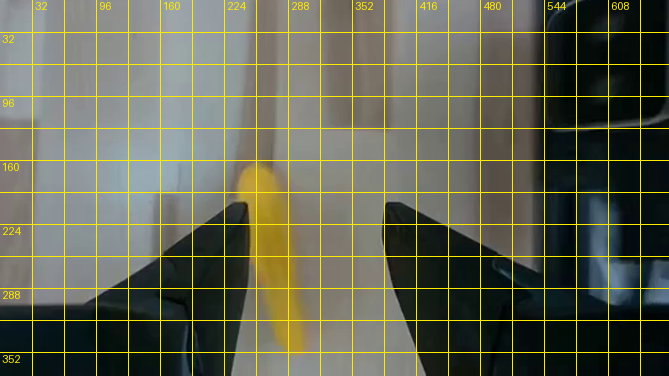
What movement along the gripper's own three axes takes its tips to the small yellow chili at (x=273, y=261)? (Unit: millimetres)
left by 12 / down by 28 / forward by 24

